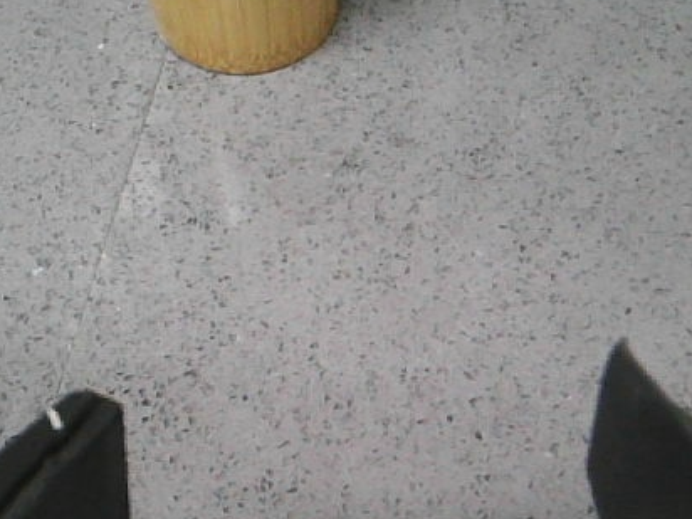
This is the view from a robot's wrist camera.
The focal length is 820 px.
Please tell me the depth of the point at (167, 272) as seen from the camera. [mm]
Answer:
295
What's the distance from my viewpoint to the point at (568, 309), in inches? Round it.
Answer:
11
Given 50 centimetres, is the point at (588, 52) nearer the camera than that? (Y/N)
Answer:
Y
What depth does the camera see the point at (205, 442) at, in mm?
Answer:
265
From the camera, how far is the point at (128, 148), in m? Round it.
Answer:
0.32
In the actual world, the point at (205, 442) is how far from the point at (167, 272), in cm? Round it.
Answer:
6
